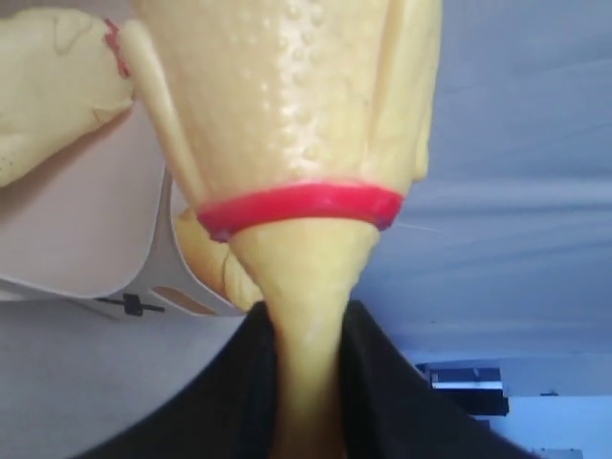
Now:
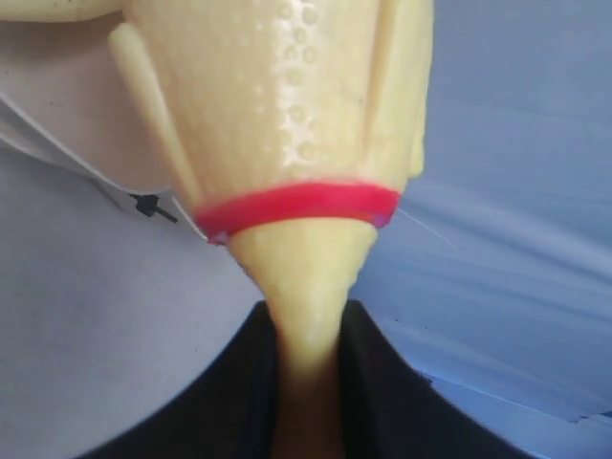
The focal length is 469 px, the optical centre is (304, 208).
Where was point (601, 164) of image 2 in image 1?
[528, 111]
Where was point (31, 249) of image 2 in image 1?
[45, 386]
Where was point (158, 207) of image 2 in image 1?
[142, 303]
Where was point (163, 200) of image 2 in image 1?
[143, 296]
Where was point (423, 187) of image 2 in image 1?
hidden
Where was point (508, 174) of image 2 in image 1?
[456, 152]
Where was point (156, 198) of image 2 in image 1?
[136, 296]
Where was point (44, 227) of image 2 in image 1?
[50, 363]
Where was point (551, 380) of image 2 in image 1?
[600, 321]
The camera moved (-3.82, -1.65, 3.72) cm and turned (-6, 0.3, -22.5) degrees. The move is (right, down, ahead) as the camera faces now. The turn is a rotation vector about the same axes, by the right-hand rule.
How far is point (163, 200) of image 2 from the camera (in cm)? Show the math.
Match in image 1: (143, 296)
Lens distortion: small
Without the rotation = (143, 296) rotated by (6, -0.3, 22.5) degrees = (130, 179)
Disparity in x = 130 - 163 = -33 px
Pixels from centre = 130 - 304 = -174 px
Depth = (focal length * move right - pixels from centre * move ahead) / disparity = (469 * (-3.82) - (-174) * 3.72) / (-33) = (-1791.58 - (-647.28)) / (-33) = -1144.3 / (-33) = 34.7 cm
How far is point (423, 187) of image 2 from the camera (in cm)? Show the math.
Match in image 1: hidden, so can't triangulate
Depth by eye ≈ 88.2 cm
